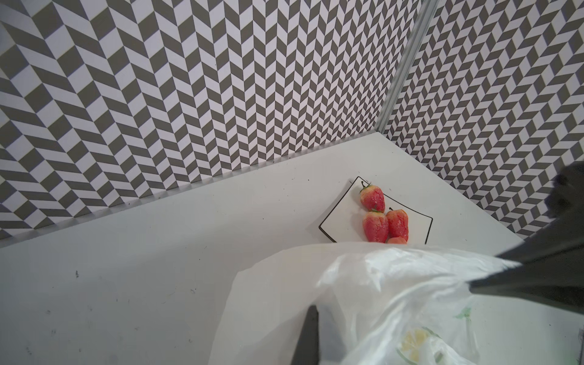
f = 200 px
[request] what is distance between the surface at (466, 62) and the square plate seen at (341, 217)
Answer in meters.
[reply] The distance separating the surface at (466, 62) and the square plate seen at (341, 217) is roughly 0.551 m.
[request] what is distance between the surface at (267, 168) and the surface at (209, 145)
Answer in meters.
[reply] The distance separating the surface at (267, 168) and the surface at (209, 145) is roughly 0.149 m.
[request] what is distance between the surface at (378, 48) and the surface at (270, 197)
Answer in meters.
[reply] The distance separating the surface at (378, 48) and the surface at (270, 197) is roughly 0.517 m.
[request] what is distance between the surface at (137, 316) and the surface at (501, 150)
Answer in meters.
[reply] The distance separating the surface at (137, 316) and the surface at (501, 150) is roughly 0.890 m.
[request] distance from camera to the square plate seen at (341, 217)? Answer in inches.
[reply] The depth of the square plate seen at (341, 217) is 19.0 in.
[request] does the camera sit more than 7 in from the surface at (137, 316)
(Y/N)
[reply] Y
